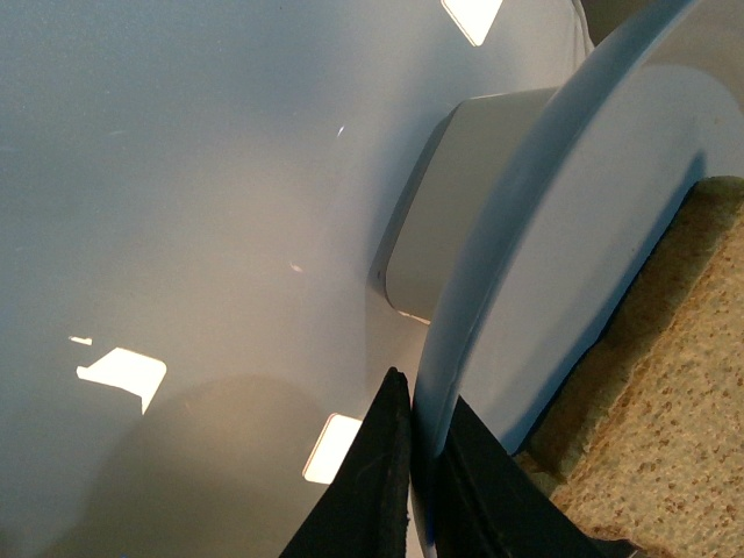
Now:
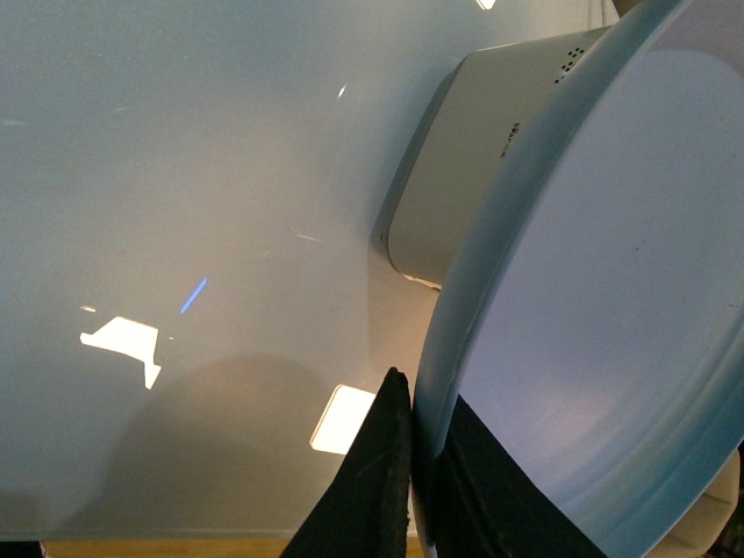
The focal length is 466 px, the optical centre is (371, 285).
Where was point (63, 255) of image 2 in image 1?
[67, 287]
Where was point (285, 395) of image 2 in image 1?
[279, 429]
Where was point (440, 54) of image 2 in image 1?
[435, 100]
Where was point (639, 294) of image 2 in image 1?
hidden
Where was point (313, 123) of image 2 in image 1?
[313, 164]
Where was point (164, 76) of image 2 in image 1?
[173, 118]
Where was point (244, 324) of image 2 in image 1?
[241, 358]
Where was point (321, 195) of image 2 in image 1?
[319, 232]
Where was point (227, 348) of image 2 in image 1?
[223, 381]
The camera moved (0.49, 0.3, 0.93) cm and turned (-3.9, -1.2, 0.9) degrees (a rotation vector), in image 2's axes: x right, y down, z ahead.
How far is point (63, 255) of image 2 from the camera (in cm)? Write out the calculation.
Match in image 1: (67, 287)
Lens distortion: small
With the camera's turn undone = (67, 287) rotated by (3.9, 1.2, -0.9) degrees = (80, 260)
Shift in x = 80 - 63 = 17 px
Pixels from centre = 80 - 371 = -291 px
Depth = (focal length · move right - pixels from centre · move ahead) / shift = (466 · 0.49 - (-291) · 0.93) / 17 = (228.34 - (-270.63)) / 17 = 498.97 / 17 = 29.4 cm
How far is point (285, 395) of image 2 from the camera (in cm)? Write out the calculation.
Match in image 1: (279, 429)
Lens distortion: small
With the camera's turn undone = (279, 429) rotated by (3.9, 1.2, -0.9) degrees = (293, 396)
Shift in x = 293 - 285 = 8 px, too small to triangulate
Estimated depth ≈ 43.0 cm
